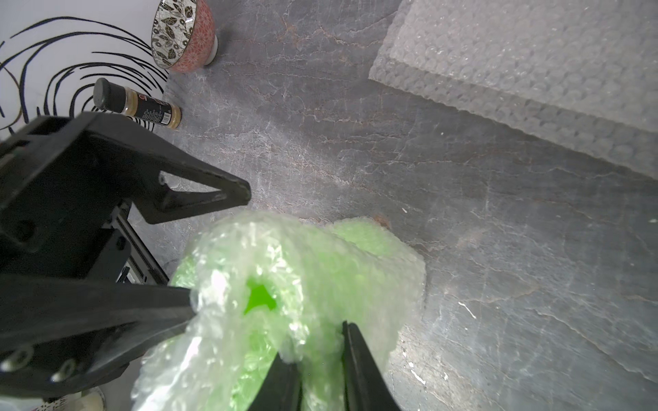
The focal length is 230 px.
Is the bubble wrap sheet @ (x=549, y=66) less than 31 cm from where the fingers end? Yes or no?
yes
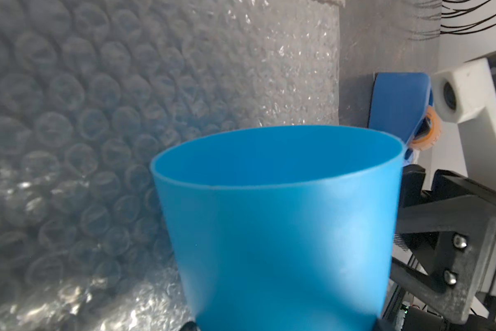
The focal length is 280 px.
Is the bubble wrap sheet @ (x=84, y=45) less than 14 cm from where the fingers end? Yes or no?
yes
